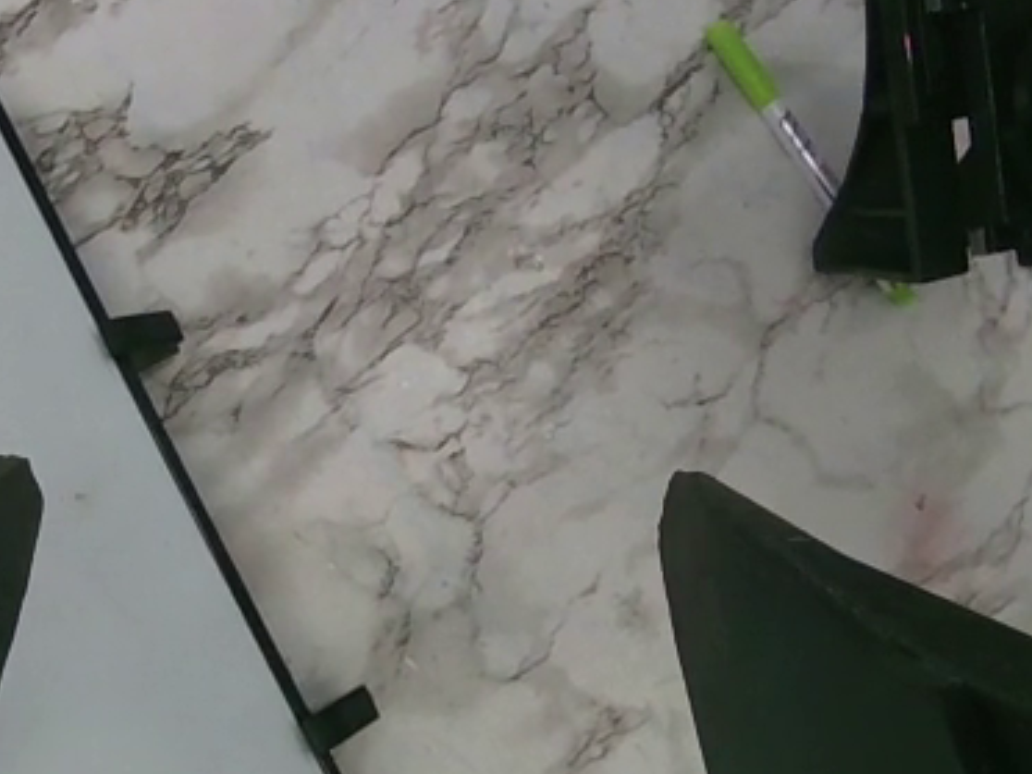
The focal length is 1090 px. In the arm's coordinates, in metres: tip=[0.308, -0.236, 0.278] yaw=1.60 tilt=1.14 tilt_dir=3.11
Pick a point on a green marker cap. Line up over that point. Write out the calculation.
Green marker cap: pixel (742, 59)
Where the gripper would land: (277, 594)
Gap right in the image ≈ 0.193 m
Gap up in the image ≈ 0.223 m
Image right, in the arm's axes = (cos(yaw), sin(yaw)) = (cos(1.60), sin(1.60)) = (-0.029, 1.000)
Image up, in the arm's axes = (-sin(yaw), cos(yaw)) = (-1.000, -0.029)
Move = gap right × image right + gap up × image up = 0.193 × (-0.029, 1.000) + 0.223 × (-1.000, -0.029) = (-0.229, 0.187) m
Goal = tip + move = (0.308, -0.236) + (-0.229, 0.187) = (0.079, -0.049) m
Distance to move = √((-0.229)² + 0.187²) = 0.296 m
Lined up before the move (within 0.02 m)? 0.296 ≥ 0.02, so no
